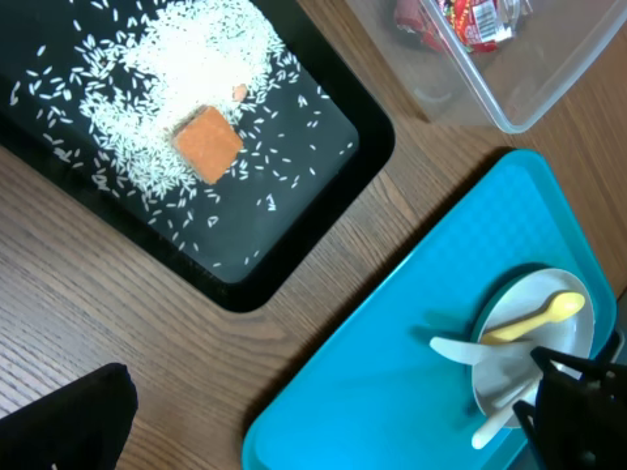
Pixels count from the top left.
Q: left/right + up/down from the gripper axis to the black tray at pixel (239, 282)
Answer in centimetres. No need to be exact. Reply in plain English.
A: It's 8 cm left and 11 cm down.
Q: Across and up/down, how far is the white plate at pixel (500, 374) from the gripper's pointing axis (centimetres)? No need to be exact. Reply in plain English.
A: You'd move 18 cm right and 28 cm down.
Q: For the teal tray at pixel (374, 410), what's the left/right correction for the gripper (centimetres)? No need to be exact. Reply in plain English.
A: About 4 cm right, I think.
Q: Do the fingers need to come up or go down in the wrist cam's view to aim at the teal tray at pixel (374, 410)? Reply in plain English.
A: Looks like down.
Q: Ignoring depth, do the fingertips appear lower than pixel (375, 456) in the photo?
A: No.
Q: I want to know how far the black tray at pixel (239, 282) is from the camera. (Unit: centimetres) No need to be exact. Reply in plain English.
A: It's 33 cm away.
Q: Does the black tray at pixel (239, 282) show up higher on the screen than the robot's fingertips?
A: Yes.
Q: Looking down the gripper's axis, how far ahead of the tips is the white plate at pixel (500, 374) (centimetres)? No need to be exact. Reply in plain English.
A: Approximately 29 cm.
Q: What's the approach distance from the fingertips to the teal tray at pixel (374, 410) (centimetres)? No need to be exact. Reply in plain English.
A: It's 23 cm.
